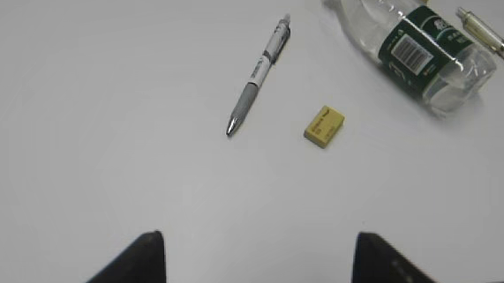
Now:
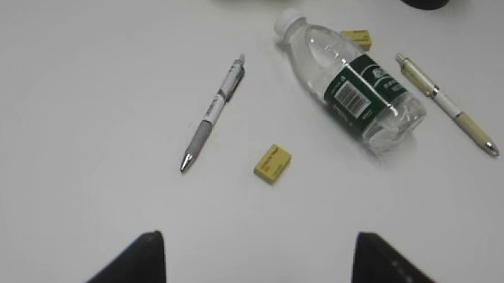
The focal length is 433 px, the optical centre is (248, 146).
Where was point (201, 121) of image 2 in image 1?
[247, 83]
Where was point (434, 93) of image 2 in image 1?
[502, 49]
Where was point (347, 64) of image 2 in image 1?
[404, 17]
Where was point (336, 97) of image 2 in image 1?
[393, 53]
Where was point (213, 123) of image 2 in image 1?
[259, 86]
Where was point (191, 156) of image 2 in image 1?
[236, 119]
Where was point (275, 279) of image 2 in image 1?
[330, 246]
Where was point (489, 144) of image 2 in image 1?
out of view
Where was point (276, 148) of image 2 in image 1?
[328, 110]
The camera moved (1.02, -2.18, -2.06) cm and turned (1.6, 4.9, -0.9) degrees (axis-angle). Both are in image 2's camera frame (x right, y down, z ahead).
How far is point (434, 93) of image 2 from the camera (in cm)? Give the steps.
Same point in image 1: (502, 49)
Lens distortion: small
Without the rotation = (502, 49) rotated by (-1.6, -4.9, 0.9) degrees = (455, 69)
Disparity in y = 69 - 93 = -24 px
Pixels from centre = 69 - 146 = -77 px
Depth = (focal length * move down - pixels from centre * move ahead) / disparity = (433 * (-2.18) - (-77) * (-2.06)) / (-24) = (-943.94 - 158.62) / (-24) = -1102.56 / (-24) = 45.9 cm
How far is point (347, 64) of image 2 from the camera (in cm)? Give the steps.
Same point in image 1: (404, 17)
Lens distortion: small
Without the rotation = (404, 17) rotated by (-1.6, -4.9, 0.9) degrees = (364, 35)
Disparity in y = 35 - 64 = -29 px
Pixels from centre = 35 - 146 = -111 px
Depth = (focal length * move down - pixels from centre * move ahead) / disparity = (433 * (-2.18) - (-111) * (-2.06)) / (-29) = (-943.94 - 228.66) / (-29) = -1172.6 / (-29) = 40.4 cm
